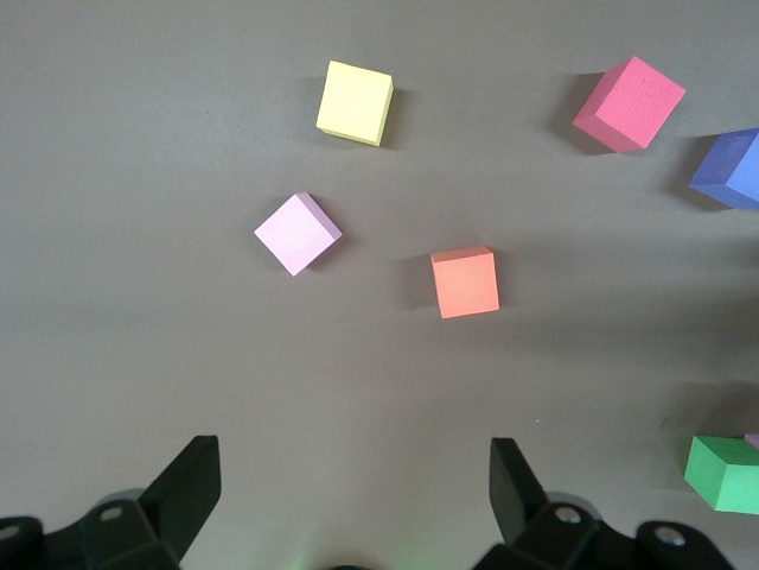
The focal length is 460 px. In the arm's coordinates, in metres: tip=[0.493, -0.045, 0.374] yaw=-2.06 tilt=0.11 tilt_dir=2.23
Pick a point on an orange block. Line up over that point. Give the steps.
Orange block: pixel (465, 272)
Going straight down, the gripper lands at: (389, 280)
Offset right in the image ≈ 0.080 m
Offset up in the image ≈ 0.019 m
Image right, in the arm's axes = (cos(yaw), sin(yaw)) = (cos(-2.06), sin(-2.06)) = (-0.470, -0.883)
Image up, in the arm's axes = (-sin(yaw), cos(yaw)) = (0.883, -0.470)
Move = offset right × image right + offset up × image up = 0.080 × (-0.470, -0.883) + 0.019 × (0.883, -0.470) = (-0.021, -0.080) m
New position = tip + move = (0.493, -0.045) + (-0.021, -0.080) = (0.472, -0.125) m
Length of the move = √((-0.021)² + (-0.080)²) = 0.083 m
Lined up already (within 0.02 m)? 0.083 ≥ 0.02, so no
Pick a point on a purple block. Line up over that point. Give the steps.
Purple block: pixel (299, 230)
Going straight down, the gripper lands at: (389, 280)
Offset right in the image ≈ -0.089 m
Offset up in the image ≈ 0.063 m
Image right, in the arm's axes = (cos(yaw), sin(yaw)) = (cos(-2.06), sin(-2.06)) = (-0.470, -0.883)
Image up, in the arm's axes = (-sin(yaw), cos(yaw)) = (0.883, -0.470)
Move = offset right × image right + offset up × image up = -0.089 × (-0.470, -0.883) + 0.063 × (0.883, -0.470) = (0.097, 0.049) m
New position = tip + move = (0.493, -0.045) + (0.097, 0.049) = (0.590, 0.004) m
Length of the move = √(0.097² + 0.049²) = 0.109 m
Lined up already (within 0.02 m)? 0.109 ≥ 0.02, so no
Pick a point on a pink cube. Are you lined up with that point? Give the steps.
Pink cube: pixel (633, 97)
Going straight down, the gripper lands at: (389, 280)
Offset right in the image ≈ 0.234 m
Offset up in the image ≈ 0.182 m
Image right, in the arm's axes = (cos(yaw), sin(yaw)) = (cos(-2.06), sin(-2.06)) = (-0.470, -0.883)
Image up, in the arm's axes = (-sin(yaw), cos(yaw)) = (0.883, -0.470)
Move = offset right × image right + offset up × image up = 0.234 × (-0.470, -0.883) + 0.182 × (0.883, -0.470) = (0.051, -0.292) m
New position = tip + move = (0.493, -0.045) + (0.051, -0.292) = (0.544, -0.337) m
Length of the move = √(0.051² + (-0.292)²) = 0.296 m
Lined up (within 0.02 m)? 0.296 ≥ 0.02, so no
